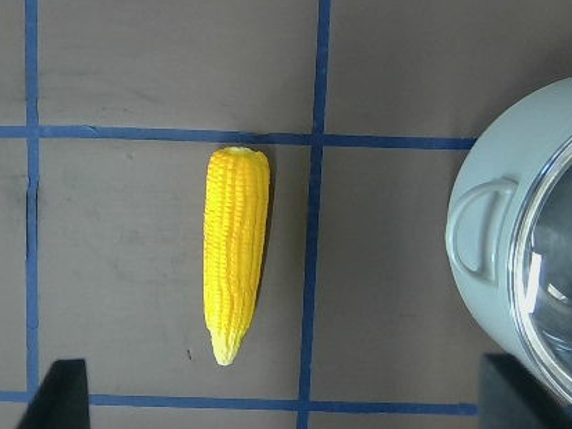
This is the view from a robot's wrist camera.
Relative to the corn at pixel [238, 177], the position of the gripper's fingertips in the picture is lower.
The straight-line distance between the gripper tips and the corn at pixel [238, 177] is 340 millimeters.
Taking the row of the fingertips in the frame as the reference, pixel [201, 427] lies below it.
